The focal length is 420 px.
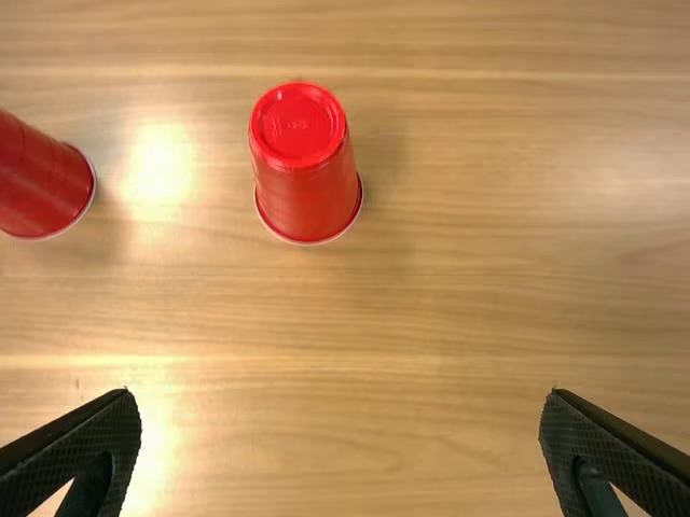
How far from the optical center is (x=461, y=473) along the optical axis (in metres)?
0.324

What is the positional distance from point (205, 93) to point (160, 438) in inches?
12.23

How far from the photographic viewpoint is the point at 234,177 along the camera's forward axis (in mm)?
379

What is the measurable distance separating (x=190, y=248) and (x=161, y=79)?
175 mm

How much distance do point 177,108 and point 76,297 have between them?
0.195m

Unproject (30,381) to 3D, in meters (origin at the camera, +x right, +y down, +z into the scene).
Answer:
(-0.250, 0.099, 0.336)

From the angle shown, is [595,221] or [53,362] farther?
[595,221]

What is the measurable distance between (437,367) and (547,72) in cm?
30.8

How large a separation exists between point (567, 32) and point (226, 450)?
19.94 inches

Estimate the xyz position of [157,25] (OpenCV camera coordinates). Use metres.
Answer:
(-0.181, -0.237, 0.416)

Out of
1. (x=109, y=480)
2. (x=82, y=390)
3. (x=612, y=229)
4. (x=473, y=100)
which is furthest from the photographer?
(x=473, y=100)

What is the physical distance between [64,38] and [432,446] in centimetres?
51.3

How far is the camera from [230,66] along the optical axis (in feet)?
1.333

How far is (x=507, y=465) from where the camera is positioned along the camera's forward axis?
32.6 centimetres

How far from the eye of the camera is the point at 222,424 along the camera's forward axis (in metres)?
0.331

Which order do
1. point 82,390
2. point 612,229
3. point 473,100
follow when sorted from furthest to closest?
point 473,100
point 612,229
point 82,390

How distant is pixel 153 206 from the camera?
0.372 m

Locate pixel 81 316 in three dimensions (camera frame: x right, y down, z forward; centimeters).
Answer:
(-21.6, 4.7, 34.9)

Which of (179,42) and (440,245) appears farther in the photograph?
(179,42)

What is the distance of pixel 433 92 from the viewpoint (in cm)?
40.2

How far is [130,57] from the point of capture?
1.335 ft

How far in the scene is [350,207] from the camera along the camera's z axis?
349mm

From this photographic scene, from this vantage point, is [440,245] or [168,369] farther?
[440,245]
